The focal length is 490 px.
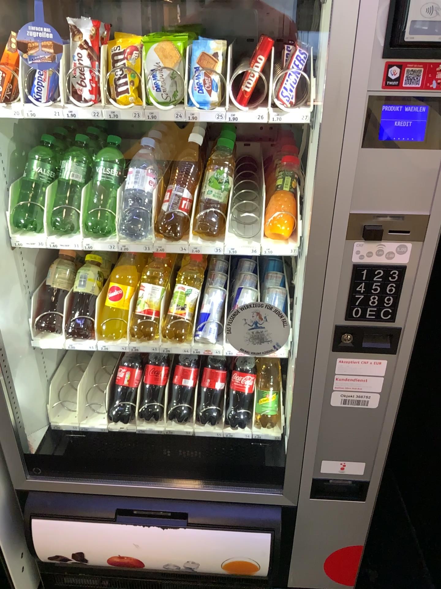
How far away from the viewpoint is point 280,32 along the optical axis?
89cm

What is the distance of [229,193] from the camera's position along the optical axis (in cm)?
109

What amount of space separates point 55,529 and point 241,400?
0.56 meters

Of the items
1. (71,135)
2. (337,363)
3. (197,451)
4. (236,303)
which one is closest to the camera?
(337,363)

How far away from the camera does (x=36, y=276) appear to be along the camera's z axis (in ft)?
4.00

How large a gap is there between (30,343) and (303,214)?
73cm

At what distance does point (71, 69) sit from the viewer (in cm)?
94

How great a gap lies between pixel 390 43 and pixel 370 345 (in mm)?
531

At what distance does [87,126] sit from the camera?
4.20ft

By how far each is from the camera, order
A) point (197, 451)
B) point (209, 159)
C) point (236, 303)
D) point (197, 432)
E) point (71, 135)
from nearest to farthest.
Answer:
point (236, 303) < point (209, 159) < point (71, 135) < point (197, 432) < point (197, 451)

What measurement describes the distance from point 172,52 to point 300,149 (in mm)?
438

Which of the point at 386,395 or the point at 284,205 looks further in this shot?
the point at 284,205

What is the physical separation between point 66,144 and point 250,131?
564 mm

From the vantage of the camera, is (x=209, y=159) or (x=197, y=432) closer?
(x=209, y=159)

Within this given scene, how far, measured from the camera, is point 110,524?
1.18 meters

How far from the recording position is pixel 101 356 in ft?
4.60

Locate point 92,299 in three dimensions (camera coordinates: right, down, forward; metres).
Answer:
(-0.32, 0.03, 1.25)

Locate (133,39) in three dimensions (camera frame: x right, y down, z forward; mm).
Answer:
(-162, -467, 923)

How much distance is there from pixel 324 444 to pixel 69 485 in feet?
2.05

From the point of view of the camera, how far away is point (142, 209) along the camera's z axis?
3.54ft

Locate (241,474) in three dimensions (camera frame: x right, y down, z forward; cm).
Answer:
(6, 50, 133)

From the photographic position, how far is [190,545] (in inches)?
46.3

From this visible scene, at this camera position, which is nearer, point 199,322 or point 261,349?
point 261,349
